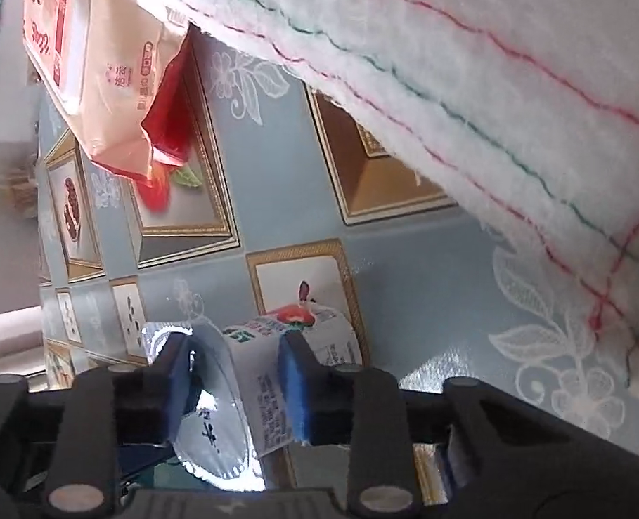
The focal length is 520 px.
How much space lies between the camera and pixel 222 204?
23.0 centimetres

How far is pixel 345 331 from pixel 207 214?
10.0 cm

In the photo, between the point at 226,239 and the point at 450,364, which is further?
the point at 226,239

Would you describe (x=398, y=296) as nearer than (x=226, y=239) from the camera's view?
Yes

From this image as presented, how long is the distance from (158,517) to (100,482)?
0.40 inches

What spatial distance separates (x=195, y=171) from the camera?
0.243 m

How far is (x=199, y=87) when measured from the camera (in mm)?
224

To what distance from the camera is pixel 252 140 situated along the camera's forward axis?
0.205m

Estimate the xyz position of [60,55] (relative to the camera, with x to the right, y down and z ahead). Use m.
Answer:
(-0.133, -0.107, 0.235)

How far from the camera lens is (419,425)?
8.8 centimetres

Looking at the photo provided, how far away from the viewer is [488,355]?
0.140 m

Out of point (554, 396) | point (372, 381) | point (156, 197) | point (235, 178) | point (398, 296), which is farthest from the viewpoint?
point (156, 197)

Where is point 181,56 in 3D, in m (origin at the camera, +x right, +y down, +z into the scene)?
(-0.060, -0.092, 0.218)

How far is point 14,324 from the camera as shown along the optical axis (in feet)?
5.156

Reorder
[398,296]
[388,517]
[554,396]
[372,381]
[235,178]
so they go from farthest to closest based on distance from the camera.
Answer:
[235,178] > [398,296] > [554,396] > [372,381] > [388,517]

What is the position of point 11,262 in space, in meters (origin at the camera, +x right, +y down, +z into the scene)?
(-1.109, 0.021, 1.673)

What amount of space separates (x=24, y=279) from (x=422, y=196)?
6.037 ft

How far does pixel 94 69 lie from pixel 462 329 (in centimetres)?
19.2

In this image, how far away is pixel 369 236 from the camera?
0.168m

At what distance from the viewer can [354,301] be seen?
0.178 m

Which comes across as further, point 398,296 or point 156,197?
point 156,197

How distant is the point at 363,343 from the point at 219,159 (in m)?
0.105

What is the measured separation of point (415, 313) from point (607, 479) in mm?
101
